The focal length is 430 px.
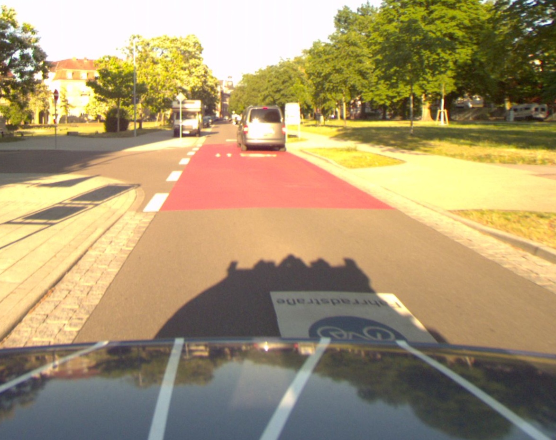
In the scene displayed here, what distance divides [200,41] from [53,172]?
206ft

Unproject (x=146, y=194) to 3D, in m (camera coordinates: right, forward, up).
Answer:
(-2.76, 8.74, 0.47)

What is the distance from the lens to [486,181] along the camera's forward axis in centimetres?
1076

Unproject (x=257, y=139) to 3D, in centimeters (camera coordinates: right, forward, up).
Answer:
(-85, 1596, 291)

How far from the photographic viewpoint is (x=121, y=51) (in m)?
39.2

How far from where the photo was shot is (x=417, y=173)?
39.4 feet

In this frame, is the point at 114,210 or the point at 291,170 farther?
the point at 291,170

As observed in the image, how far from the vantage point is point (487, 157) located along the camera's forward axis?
14.8 metres

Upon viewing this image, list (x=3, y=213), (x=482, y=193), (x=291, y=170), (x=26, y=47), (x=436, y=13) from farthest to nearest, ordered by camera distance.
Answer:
(x=436, y=13) > (x=26, y=47) > (x=291, y=170) > (x=482, y=193) > (x=3, y=213)

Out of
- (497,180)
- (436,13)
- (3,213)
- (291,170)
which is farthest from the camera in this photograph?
(436,13)

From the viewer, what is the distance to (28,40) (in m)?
24.3

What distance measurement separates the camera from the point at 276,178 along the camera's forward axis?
11.3 meters

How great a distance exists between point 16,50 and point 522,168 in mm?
27972

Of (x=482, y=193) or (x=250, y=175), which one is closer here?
(x=482, y=193)

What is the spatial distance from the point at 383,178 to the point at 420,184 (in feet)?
3.38

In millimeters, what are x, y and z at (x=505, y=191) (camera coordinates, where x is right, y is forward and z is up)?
(4154, 9512, 651)

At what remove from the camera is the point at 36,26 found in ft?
78.2

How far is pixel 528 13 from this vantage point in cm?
1261

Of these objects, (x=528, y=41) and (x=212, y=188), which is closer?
(x=212, y=188)

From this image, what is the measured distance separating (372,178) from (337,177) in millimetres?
809

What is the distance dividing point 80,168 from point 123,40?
29.9m

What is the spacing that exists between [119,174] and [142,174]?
692 millimetres

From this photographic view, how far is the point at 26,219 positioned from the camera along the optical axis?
6.39m
